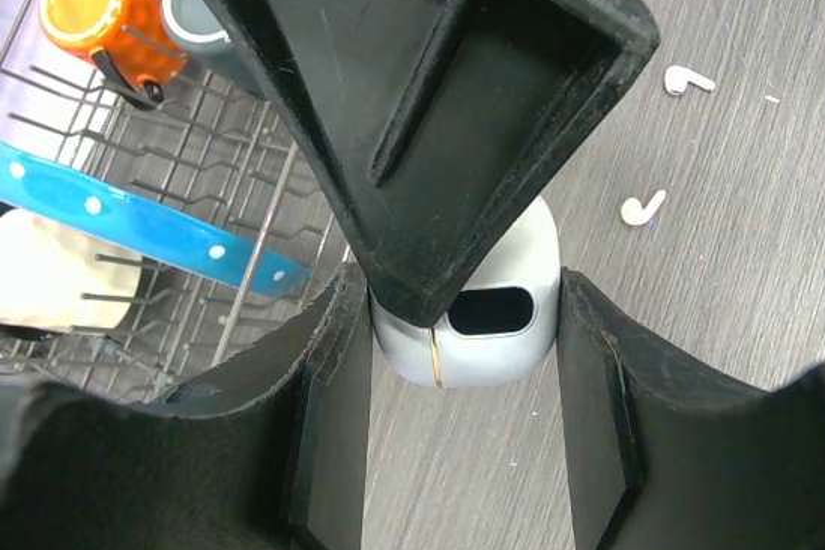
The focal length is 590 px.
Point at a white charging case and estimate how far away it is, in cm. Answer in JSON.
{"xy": [489, 350], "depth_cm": 12.9}
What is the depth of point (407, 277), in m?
0.117
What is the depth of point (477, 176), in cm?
10.4
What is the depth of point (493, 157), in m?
0.102
